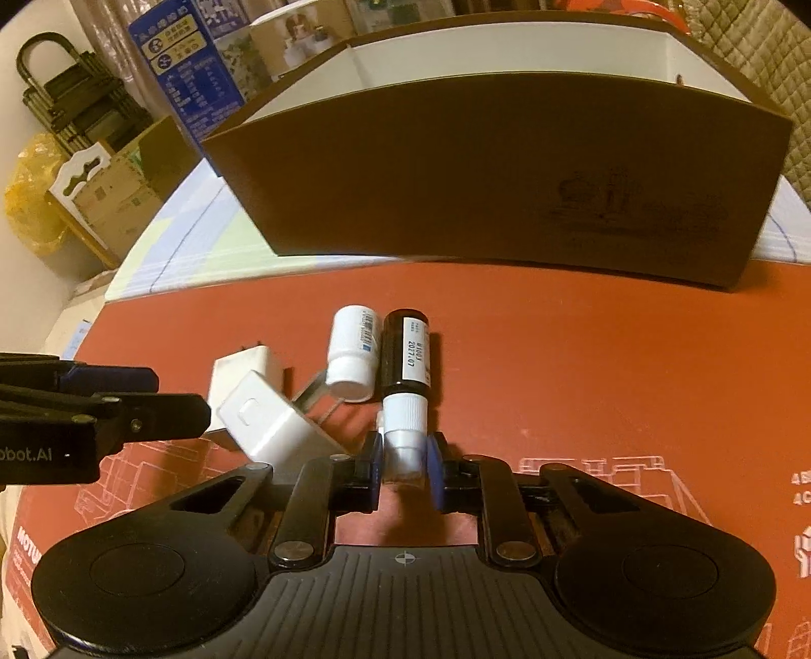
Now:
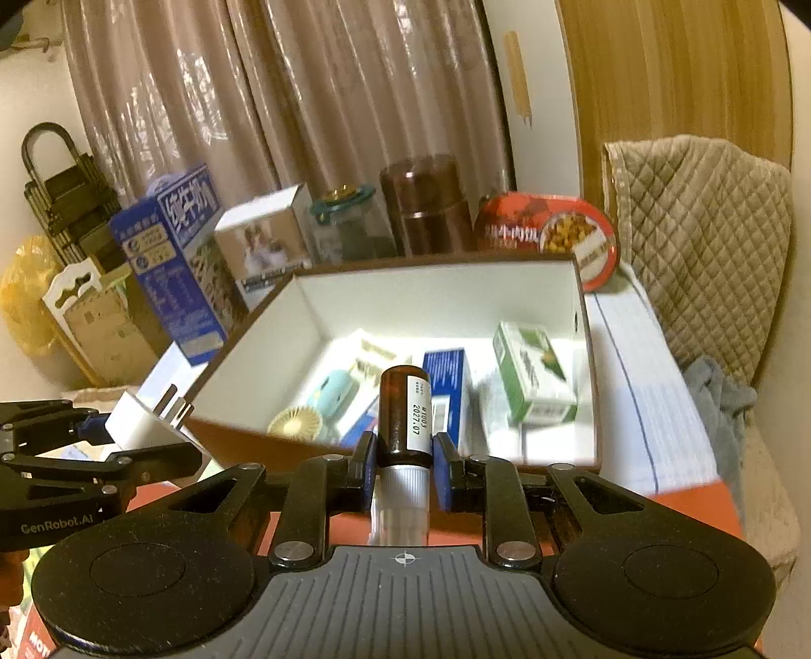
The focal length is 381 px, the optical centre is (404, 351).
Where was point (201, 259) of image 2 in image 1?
[234, 56]
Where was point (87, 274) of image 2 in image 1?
[97, 158]
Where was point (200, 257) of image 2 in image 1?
[233, 53]
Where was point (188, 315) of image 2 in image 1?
[216, 110]
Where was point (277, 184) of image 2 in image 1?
hidden
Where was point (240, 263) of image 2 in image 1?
[279, 56]
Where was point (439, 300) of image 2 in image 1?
[523, 59]
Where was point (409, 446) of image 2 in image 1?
moved
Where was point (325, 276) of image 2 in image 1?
[384, 40]
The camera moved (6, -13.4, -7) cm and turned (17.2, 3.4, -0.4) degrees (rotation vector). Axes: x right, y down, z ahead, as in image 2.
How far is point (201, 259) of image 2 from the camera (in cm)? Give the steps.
In image 1: (234, 56)
Lens distortion: too large to triangulate
Depth by eye ≈ 50.6 cm
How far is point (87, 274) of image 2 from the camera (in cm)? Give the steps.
In image 1: (97, 158)
Lens distortion: too large to triangulate
Depth by eye ≈ 115.7 cm
